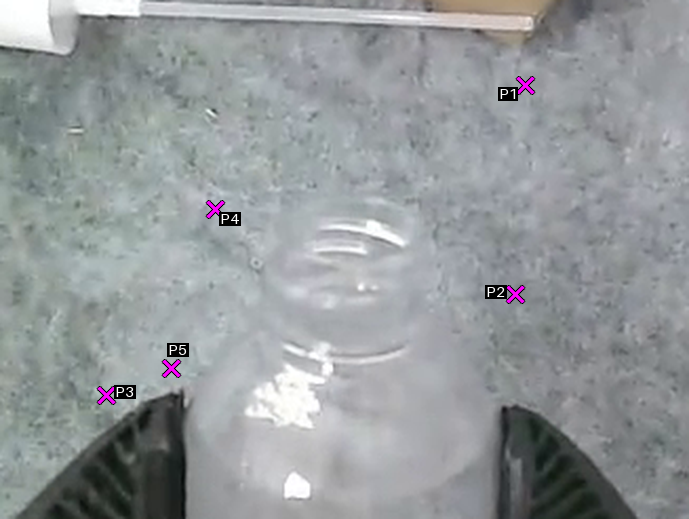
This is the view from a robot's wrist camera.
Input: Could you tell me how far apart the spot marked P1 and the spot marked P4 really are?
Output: 8.4 cm
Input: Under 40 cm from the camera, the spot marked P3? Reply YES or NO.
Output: YES
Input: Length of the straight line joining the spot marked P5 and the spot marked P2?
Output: 8.5 cm
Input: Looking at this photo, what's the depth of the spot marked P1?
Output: 23.9 cm
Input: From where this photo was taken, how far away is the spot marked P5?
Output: 22.7 cm
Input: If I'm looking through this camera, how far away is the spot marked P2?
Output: 23.3 cm
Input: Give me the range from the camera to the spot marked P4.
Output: 23.3 cm
